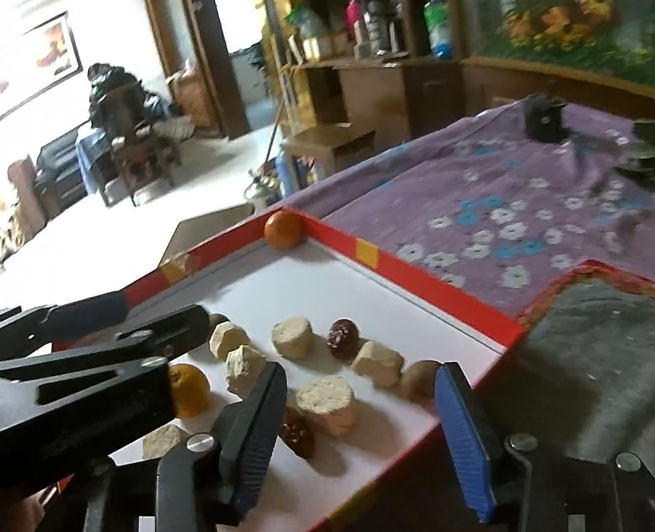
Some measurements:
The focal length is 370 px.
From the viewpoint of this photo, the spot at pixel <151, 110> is 271.0 centimeters away.
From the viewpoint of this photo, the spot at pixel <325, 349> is 22.5 centimeters away.
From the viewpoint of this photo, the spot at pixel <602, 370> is 16.7 centimeters away.
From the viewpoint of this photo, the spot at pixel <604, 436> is 13.6 centimeters away.
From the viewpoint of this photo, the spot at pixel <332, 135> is 151.3 centimeters away.
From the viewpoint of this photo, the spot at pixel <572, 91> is 96.9 centimeters away.
